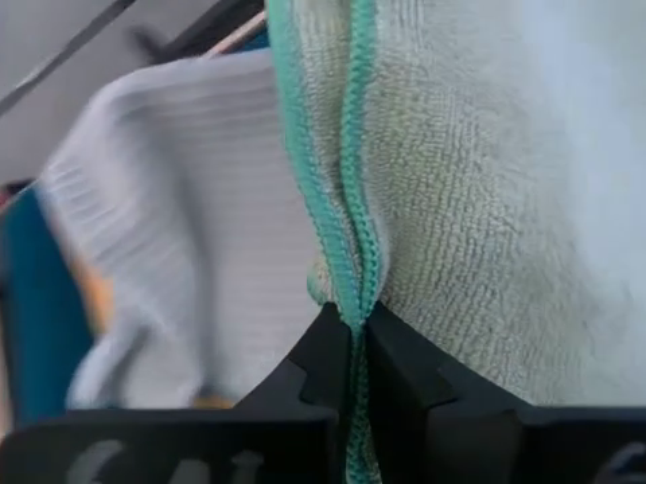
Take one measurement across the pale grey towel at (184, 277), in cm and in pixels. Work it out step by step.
Real size ~ 15.7 cm
Edge pixels: (154, 65), (201, 394)
Size in the image = sqrt((201 - 154)**2 + (394 - 65)**2) = 332 px
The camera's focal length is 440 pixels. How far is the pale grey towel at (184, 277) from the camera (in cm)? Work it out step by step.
Depth = focal length * real size / size in the image = 440 * 15.7 / 332 = 20.8 cm
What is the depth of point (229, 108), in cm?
20.1
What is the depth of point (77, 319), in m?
0.25
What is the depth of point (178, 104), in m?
0.20
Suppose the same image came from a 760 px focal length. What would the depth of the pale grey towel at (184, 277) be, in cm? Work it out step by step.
Depth = focal length * real size / size in the image = 760 * 15.7 / 332 = 35.9 cm
